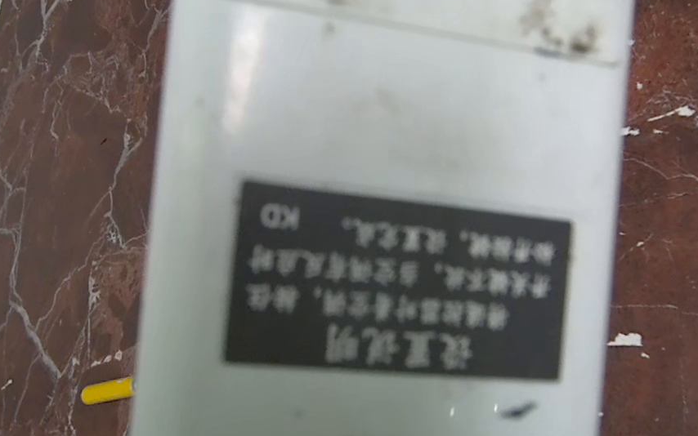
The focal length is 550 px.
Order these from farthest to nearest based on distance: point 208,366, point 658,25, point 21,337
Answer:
point 21,337 → point 658,25 → point 208,366

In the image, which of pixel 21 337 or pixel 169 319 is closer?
pixel 169 319

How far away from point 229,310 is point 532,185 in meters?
0.04

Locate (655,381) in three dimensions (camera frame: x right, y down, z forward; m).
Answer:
(0.107, 0.053, 0.190)

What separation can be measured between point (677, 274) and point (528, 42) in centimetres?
16.6

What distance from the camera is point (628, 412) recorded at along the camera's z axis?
0.631 ft

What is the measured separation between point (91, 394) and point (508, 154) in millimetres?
327

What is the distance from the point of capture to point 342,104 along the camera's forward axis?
5.8cm

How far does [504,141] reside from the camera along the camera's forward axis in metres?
0.06

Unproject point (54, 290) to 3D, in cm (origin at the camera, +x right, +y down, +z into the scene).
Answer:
(-19.7, 4.5, 37.4)

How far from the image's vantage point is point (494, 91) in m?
0.06

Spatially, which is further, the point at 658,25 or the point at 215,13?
the point at 658,25

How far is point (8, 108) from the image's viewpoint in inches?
17.62

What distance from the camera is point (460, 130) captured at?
0.196ft

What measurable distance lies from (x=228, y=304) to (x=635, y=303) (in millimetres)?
184

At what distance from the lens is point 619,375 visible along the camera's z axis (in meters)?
0.20

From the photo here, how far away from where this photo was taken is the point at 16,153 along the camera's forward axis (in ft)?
1.41

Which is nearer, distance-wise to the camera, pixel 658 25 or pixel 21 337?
pixel 658 25

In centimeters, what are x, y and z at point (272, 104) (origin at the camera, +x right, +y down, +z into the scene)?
(-0.8, -1.1, 5.7)

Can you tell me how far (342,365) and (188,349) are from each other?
0.051 ft

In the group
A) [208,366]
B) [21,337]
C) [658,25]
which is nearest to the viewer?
[208,366]

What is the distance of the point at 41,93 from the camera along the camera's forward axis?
16.86 inches

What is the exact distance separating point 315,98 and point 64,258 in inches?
14.60
